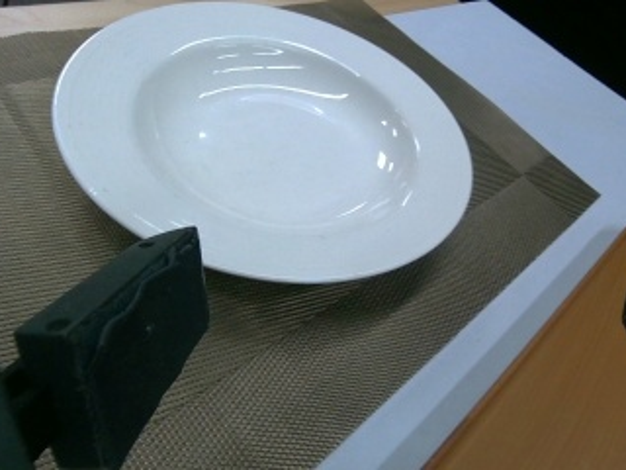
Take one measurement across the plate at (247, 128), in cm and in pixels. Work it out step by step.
True size ≈ 20.4 cm
Edge pixels: (58, 87), (467, 199)
Apparent size = √((467 - 58)² + (199 - 87)²) = 424 px
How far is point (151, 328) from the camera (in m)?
0.069
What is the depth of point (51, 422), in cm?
5.5
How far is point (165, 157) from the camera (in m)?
0.210
